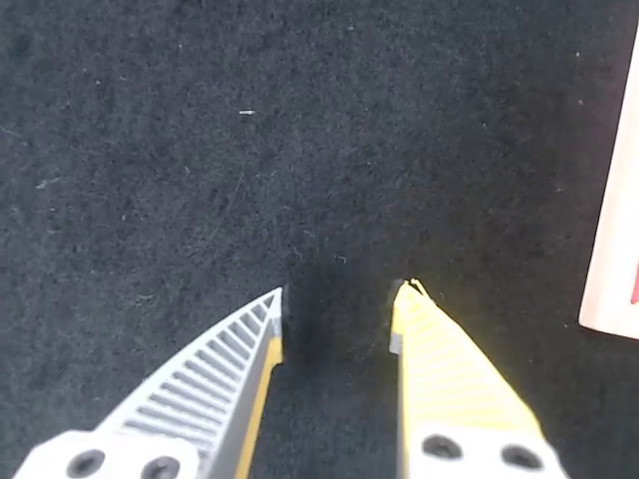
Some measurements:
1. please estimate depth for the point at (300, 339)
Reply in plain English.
Looks like 14.2 cm.
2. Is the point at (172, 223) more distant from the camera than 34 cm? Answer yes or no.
no
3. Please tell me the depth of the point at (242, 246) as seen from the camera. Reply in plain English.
I'd estimate 14.0 cm.
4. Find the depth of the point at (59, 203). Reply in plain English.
13.6 cm or so.
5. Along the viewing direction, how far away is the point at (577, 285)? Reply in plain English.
It's 14.9 cm away.
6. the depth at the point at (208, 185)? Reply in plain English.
That's 13.9 cm.
